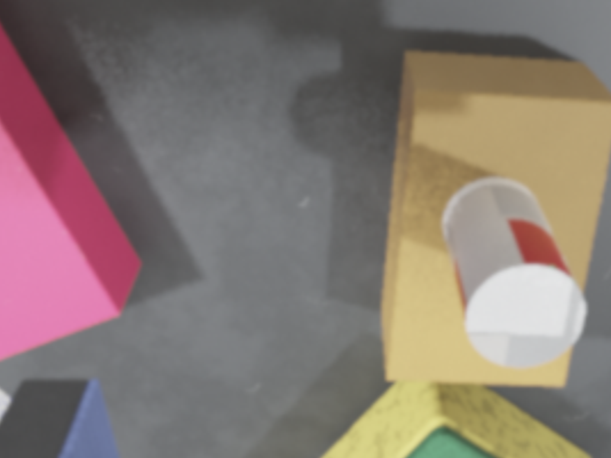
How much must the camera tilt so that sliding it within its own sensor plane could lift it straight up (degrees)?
62°.
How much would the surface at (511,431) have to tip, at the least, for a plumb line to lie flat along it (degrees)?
0°.
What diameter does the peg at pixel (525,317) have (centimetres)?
2.4 centimetres.
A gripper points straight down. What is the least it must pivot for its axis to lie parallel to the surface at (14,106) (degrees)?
0°.
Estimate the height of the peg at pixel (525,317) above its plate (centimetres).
4.2 centimetres.
